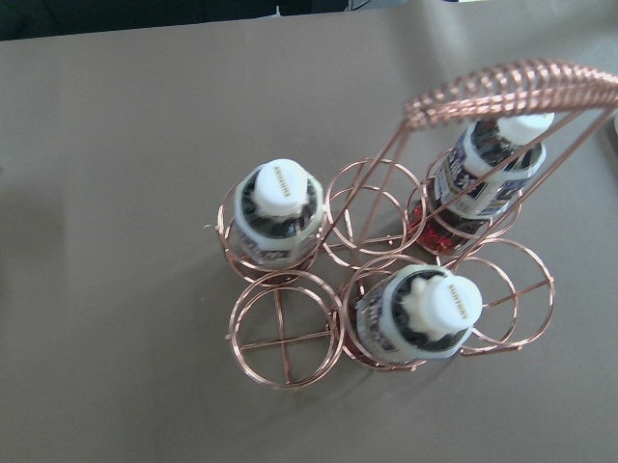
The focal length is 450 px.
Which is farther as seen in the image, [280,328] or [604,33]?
[604,33]

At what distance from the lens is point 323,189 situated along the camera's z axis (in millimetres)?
481

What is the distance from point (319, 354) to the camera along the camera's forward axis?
1.380 feet

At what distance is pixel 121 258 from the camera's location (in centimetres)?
44.2

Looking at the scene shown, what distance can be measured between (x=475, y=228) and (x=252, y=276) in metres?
0.212

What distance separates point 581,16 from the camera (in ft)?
1.947

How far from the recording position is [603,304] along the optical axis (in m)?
0.454

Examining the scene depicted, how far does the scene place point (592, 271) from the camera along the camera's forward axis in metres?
0.466

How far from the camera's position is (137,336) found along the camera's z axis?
1.368 ft

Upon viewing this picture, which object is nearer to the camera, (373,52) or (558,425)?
(558,425)

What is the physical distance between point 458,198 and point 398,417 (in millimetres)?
204

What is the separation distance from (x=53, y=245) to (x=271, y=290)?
0.220 meters

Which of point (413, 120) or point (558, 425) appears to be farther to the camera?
point (558, 425)

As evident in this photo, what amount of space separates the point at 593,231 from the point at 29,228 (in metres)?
0.586

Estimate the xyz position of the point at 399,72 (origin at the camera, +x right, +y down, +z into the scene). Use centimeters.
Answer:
(10.8, -19.5, 54.2)

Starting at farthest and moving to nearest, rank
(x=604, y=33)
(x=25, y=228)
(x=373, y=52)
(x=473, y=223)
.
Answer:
(x=604, y=33) → (x=373, y=52) → (x=25, y=228) → (x=473, y=223)

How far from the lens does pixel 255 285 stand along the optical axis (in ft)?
1.405

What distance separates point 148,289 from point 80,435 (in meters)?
0.136

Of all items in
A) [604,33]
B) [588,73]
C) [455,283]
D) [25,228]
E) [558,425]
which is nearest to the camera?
[588,73]

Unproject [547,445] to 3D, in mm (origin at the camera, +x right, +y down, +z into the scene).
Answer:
(214, 191, 403)

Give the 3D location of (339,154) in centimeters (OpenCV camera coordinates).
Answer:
(3.3, -8.8, 49.7)

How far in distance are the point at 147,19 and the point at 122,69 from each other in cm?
10.3

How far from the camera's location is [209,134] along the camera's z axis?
49.7 centimetres
